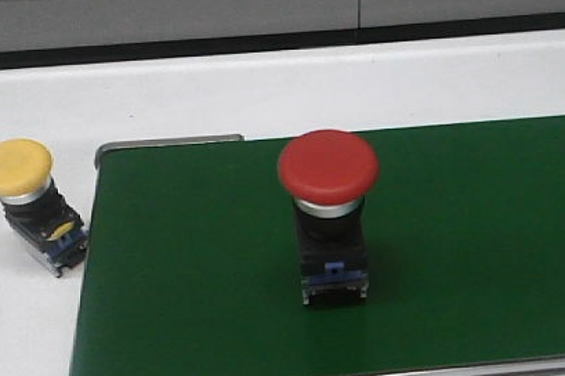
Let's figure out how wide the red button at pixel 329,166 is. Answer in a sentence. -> That'd be about 37 mm.
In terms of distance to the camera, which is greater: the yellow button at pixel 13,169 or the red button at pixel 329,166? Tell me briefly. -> The yellow button.
